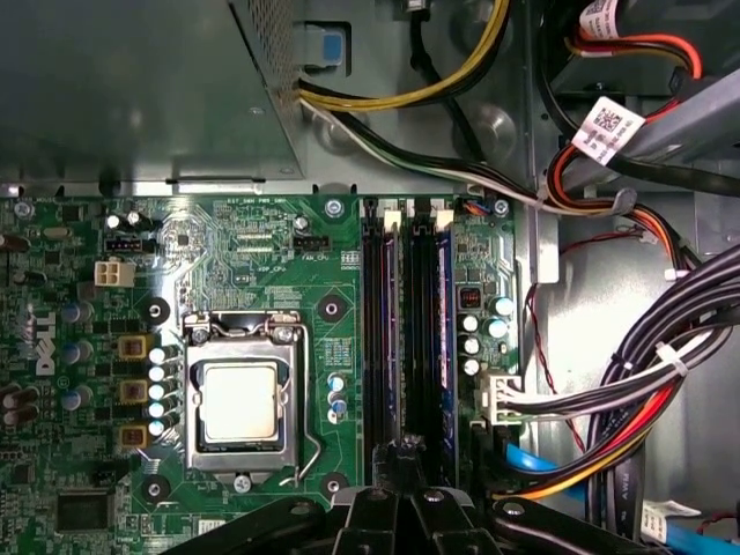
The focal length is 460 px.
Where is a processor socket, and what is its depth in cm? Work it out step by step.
Location: (239, 399)
Edge pixels: (245, 311), (245, 472)
Size in pixels = 472 - 311 = 161 px
Physical size ≈ 6.7 cm
Distance from the camera = focal length × physical size / size in pixels = 460 × 6.7 / 161 = 19.1 cm
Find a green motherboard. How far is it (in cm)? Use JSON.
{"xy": [267, 248], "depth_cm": 19.8}
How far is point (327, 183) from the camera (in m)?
0.21
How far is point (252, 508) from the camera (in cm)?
19.2
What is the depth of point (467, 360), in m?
0.19
